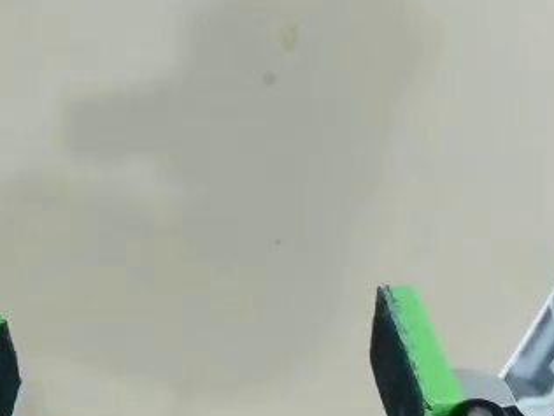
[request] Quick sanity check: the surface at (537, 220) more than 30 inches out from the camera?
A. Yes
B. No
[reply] B
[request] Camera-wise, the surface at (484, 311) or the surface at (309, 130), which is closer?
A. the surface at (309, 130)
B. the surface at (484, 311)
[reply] A
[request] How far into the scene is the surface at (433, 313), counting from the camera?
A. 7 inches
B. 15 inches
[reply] B
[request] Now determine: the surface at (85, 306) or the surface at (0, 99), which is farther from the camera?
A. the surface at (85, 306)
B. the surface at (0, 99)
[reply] A
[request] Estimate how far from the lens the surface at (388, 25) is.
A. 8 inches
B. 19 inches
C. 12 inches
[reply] C
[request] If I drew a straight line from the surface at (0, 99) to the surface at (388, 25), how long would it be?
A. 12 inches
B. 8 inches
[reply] B
